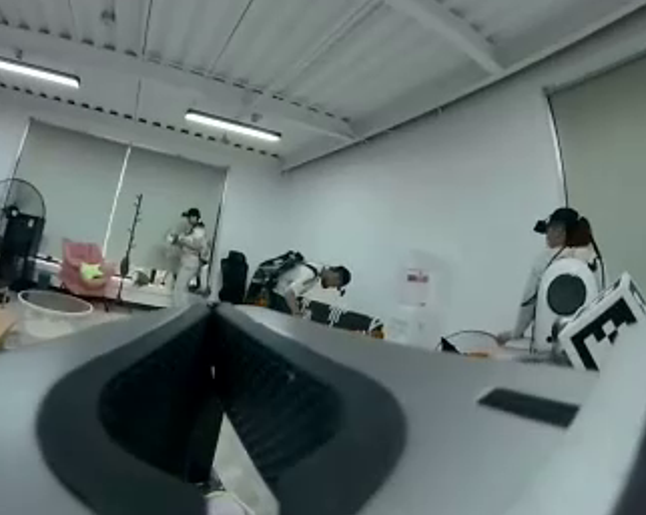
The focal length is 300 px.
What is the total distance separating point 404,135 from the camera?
3.32 meters

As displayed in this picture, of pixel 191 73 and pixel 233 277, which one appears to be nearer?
pixel 191 73

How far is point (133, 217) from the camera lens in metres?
3.87

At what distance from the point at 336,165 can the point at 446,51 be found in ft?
7.10

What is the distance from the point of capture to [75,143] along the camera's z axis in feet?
10.48

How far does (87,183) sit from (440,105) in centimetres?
461.2

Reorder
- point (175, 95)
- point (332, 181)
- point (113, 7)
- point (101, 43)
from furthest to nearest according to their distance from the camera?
point (332, 181)
point (175, 95)
point (101, 43)
point (113, 7)

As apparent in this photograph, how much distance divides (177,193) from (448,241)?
3.63 metres

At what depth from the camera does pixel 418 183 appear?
3.18m

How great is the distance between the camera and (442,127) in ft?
9.73

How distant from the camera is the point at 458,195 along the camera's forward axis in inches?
112.11

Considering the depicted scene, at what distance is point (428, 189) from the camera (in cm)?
310.2

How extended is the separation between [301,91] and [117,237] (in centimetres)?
331.7

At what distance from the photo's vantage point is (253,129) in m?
3.06

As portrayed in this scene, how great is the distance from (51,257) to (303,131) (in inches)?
160.65

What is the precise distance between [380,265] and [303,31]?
2461 mm

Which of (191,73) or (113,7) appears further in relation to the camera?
(191,73)

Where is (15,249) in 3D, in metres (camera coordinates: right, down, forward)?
(-3.623, 0.208, 2.512)

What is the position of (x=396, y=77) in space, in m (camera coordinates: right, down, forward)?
(0.800, -1.621, 2.656)

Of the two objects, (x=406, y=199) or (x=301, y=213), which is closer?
(x=406, y=199)

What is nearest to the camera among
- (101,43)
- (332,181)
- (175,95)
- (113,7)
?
(113,7)

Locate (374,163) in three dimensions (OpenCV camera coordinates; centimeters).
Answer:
(64.5, -108.1, 365.4)

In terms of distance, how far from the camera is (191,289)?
14.100 feet
